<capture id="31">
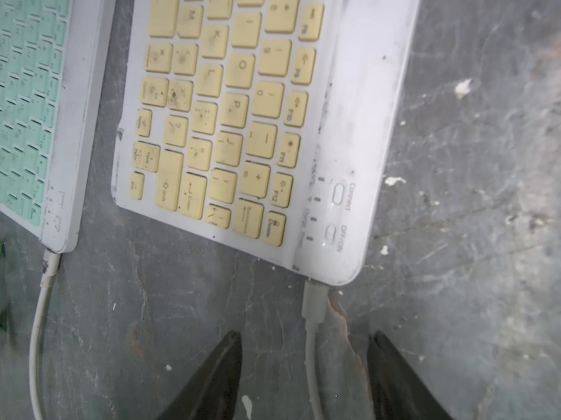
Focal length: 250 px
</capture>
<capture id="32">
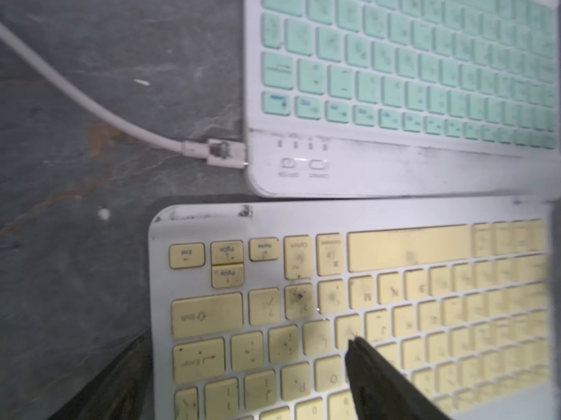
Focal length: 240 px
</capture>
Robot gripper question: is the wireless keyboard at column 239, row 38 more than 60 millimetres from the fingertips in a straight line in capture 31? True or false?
true
